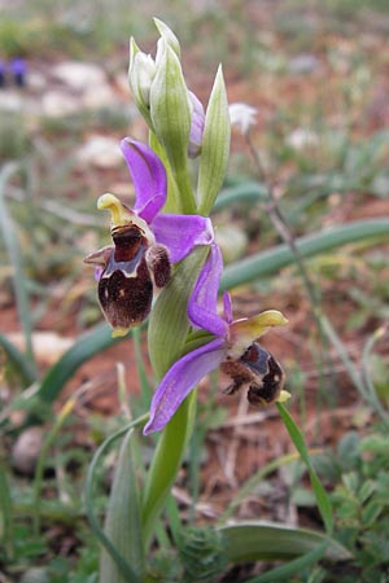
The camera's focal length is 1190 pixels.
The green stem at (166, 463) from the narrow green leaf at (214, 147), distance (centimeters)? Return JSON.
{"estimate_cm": 4.1}
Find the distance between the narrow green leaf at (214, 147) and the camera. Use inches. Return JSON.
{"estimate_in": 5.7}
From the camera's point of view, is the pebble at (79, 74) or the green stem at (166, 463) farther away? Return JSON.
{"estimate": "pebble"}
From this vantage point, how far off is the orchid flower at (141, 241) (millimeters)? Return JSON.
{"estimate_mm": 138}
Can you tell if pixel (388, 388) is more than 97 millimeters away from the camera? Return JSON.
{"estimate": true}
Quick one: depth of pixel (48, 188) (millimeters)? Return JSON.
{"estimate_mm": 328}
